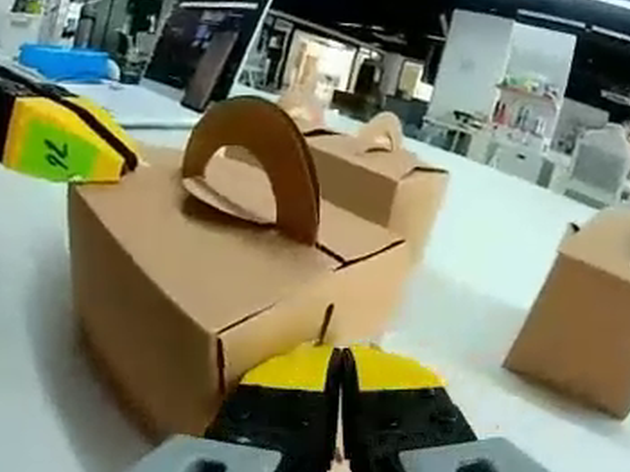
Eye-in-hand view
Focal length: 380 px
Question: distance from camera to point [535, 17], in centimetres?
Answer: approx. 361.1 centimetres

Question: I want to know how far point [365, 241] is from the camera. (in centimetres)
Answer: approx. 13.3 centimetres

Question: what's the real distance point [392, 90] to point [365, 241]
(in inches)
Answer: approx. 198.3 inches

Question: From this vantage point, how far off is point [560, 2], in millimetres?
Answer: approx. 3032 millimetres

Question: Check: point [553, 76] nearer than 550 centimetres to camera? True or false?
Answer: true

